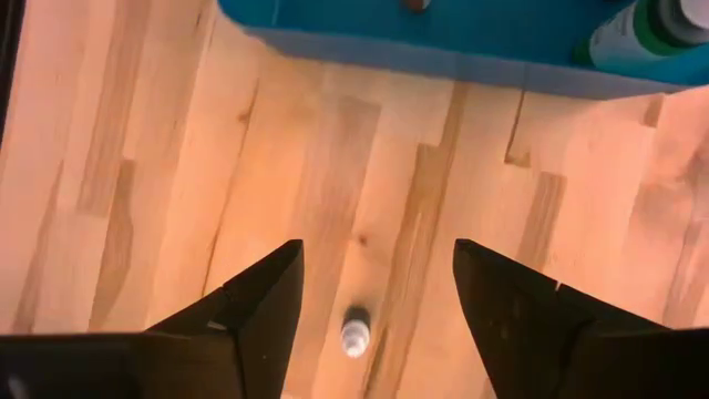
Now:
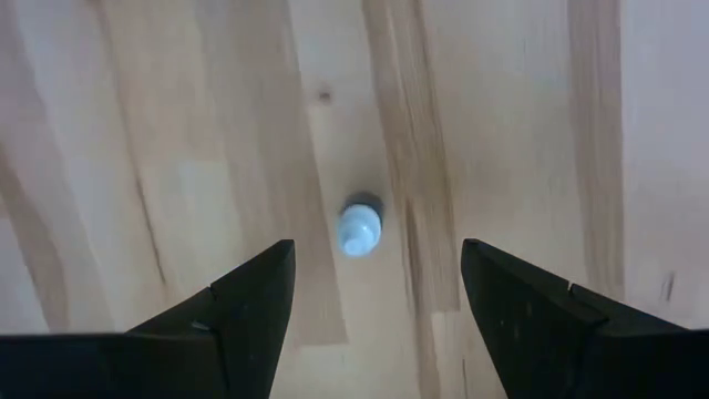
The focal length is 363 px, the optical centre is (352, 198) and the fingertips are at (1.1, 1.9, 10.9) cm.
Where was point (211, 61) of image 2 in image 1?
[301, 190]
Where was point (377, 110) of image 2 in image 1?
[391, 262]
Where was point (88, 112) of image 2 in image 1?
[205, 182]
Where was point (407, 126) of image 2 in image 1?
[405, 277]
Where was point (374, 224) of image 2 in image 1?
[366, 340]
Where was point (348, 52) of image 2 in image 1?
[388, 221]
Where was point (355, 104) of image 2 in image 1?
[379, 253]
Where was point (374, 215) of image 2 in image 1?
[367, 331]
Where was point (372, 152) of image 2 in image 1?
[377, 287]
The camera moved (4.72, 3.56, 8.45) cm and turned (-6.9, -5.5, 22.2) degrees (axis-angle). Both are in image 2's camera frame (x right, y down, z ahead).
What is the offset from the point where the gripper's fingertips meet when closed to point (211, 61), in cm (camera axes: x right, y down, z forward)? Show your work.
In image 1: (301, 190)
Lens distortion: small
Without the rotation = (301, 190) rotated by (6.9, 5.5, -22.2) degrees = (328, 161)
Shift in x = 328 - 211 = 117 px
Pixels from centre = 328 - 352 = -24 px
Depth = (focal length * move right - pixels from centre * move ahead) / shift = (363 * 4.72 - (-24) * 8.45) / 117 = (1713.36 - (-202.8)) / 117 = 1916.16 / 117 = 16.4 cm
Right of the camera = (x - centre x) * depth / focal length = (211 - 352) * 16.4 / 363 = -6.4 cm
Down from the camera = (y - centre y) * depth / focal length = (61 - 198) * 16.4 / 363 = -6.2 cm
From the fingertips = (right, down, depth) - fingertips = (-6.4, -6.2, 16.4) - (1.1, 1.9, 10.9) = (-7.5, -8.1, 5.5) cm
Would closing now pinch that exact spot? no
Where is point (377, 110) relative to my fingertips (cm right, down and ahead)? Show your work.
In image 1: (391, 262)
Lens distortion: small
Without the rotation = (391, 262) rotated by (6.9, 5.5, -22.2) degrees = (438, 193)
Shift in y = 193 - 110 = 83 px
Pixels from centre = 193 - 198 = -5 px
Depth = (focal length * move down - pixels from centre * move ahead) / shift = (363 * 3.56 - (-5) * 8.45) / 83 = (1292.28 - (-42.25)) / 83 = 1334.53 / 83 = 16.1 cm
Right of the camera = (x - centre x) * depth / focal length = (377 - 352) * 16.1 / 363 = 1.1 cm
Down from the camera = (y - centre y) * depth / focal length = (110 - 198) * 16.1 / 363 = -3.9 cm
From the fingertips = (right, down, depth) - fingertips = (1.1, -3.9, 16.1) - (1.1, 1.9, 10.9) = (0.0, -5.8, 5.2) cm
Would closing now pinch that exact spot? no
